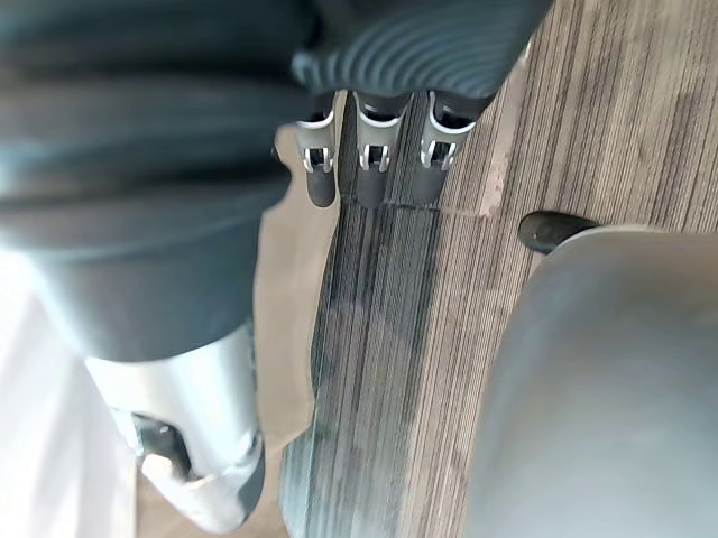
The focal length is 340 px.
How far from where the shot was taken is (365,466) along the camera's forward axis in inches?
30.55

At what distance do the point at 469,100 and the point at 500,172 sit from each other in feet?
1.71

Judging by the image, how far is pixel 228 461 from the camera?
0.252 ft

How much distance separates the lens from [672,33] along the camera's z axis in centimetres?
42.4

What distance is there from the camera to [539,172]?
522 mm

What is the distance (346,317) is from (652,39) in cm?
64.9

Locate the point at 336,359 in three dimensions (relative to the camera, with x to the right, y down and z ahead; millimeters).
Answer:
(-32, 176, 775)

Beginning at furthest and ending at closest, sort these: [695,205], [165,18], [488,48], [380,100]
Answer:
[695,205] > [380,100] > [488,48] > [165,18]

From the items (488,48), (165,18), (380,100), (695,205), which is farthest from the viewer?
(695,205)

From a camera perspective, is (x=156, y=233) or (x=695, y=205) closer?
(x=156, y=233)

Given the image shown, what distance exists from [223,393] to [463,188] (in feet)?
1.92

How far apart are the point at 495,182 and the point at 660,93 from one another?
0.738 feet

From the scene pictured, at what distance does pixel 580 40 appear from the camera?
475mm

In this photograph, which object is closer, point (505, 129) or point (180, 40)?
point (180, 40)

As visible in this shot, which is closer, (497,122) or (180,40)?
(180,40)

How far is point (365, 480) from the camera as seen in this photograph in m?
0.78

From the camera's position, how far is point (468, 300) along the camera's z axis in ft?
1.97

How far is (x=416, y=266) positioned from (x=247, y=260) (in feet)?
1.96

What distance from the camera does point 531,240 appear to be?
1.685 feet

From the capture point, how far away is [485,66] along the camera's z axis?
2.54 inches

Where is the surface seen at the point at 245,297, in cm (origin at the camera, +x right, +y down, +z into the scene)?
(-2.1, 0.3, 6.8)

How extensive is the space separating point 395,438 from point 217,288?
2.457ft

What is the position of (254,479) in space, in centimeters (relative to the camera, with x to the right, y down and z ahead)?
(-2.4, 5.0, 8.6)
